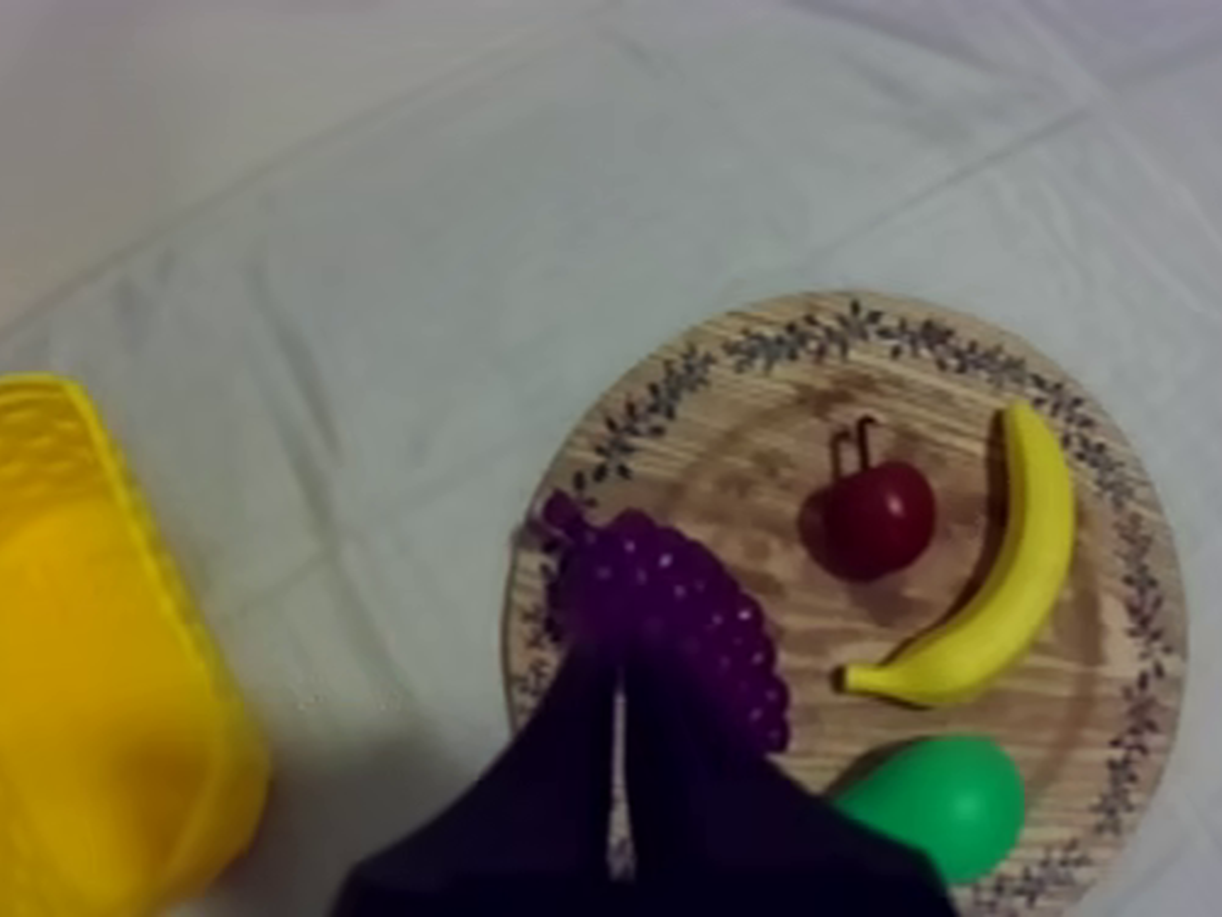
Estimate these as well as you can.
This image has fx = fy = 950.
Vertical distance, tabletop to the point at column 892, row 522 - 4.6 cm
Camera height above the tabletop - 41.9 cm
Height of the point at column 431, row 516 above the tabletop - 0.0 cm
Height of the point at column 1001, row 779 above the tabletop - 5.7 cm
